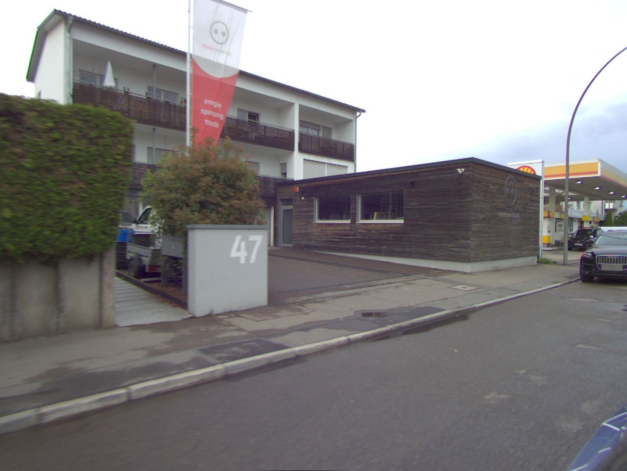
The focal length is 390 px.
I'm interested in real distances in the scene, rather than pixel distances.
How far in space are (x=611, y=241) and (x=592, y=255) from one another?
327 centimetres

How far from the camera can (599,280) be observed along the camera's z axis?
12.4 meters

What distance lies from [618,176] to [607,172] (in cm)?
343

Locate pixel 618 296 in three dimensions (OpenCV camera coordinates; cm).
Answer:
(809, 143, 924)

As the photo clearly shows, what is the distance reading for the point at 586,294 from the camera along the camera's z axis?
915 cm

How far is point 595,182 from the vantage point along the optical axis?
96.6 feet

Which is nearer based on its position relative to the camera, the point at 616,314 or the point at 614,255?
the point at 616,314

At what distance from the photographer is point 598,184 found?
30363mm

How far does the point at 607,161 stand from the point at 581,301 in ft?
71.6

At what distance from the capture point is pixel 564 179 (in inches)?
1126

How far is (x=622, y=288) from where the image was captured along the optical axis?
34.5 feet

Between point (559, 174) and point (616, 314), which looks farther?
point (559, 174)

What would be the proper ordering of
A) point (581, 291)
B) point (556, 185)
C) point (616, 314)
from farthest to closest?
point (556, 185) > point (581, 291) > point (616, 314)

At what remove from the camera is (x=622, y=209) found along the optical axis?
66.9 meters

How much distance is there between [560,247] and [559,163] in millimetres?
6850

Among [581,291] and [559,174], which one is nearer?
[581,291]

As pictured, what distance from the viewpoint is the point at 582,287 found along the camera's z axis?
414 inches

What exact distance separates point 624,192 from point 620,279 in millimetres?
33968

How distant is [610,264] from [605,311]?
604 cm

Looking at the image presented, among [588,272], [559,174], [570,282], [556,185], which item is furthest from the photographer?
[556,185]

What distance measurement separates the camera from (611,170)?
2443 cm

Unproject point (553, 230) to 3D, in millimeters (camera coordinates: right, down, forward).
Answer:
(20736, -370, 29558)

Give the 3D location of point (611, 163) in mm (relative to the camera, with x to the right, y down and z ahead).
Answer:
(21335, -4591, 24818)
